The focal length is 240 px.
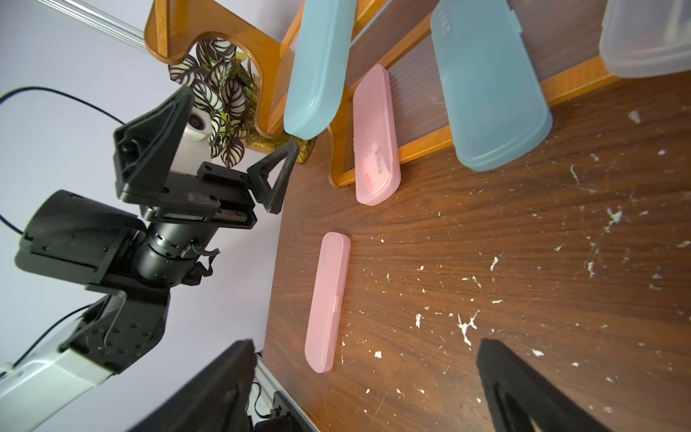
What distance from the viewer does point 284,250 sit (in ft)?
2.143

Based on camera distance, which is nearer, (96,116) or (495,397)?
(495,397)

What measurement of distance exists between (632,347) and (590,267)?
0.159 feet

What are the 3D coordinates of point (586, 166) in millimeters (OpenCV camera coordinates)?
(178, -36, 184)

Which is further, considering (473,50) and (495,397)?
(473,50)

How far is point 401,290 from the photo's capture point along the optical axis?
307 millimetres

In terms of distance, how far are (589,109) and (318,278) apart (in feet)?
1.316

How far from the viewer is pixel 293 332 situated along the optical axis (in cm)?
52.4

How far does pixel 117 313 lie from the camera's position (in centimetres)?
24.8

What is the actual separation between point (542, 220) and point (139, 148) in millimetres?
339

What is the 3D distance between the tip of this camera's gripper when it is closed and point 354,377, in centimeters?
30.2

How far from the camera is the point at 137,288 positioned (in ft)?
0.834

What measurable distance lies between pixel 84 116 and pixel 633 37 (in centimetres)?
90.2

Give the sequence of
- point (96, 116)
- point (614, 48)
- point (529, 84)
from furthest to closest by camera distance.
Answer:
point (96, 116) > point (529, 84) > point (614, 48)

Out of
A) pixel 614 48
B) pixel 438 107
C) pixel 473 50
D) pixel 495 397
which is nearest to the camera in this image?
pixel 495 397

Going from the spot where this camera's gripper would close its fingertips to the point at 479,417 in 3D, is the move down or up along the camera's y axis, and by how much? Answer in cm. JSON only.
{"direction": "down", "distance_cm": 11.5}

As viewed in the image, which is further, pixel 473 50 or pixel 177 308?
pixel 177 308

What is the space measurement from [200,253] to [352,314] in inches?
8.91

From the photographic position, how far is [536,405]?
0.199 feet

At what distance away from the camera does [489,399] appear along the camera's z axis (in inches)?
3.48

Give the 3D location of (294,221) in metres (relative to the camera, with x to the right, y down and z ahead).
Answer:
(-0.155, 0.012, 0.631)

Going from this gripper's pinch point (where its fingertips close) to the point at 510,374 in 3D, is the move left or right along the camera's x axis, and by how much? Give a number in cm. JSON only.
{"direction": "right", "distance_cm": 4.6}

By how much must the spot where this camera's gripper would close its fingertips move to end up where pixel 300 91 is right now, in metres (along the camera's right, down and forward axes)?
(-0.043, -0.144, 0.098)

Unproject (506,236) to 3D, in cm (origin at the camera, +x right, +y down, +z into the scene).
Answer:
(13.9, 1.7, 22.1)

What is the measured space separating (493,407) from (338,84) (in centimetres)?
19.3

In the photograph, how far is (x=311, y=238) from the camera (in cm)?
53.4

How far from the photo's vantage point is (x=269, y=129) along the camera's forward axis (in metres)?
0.362
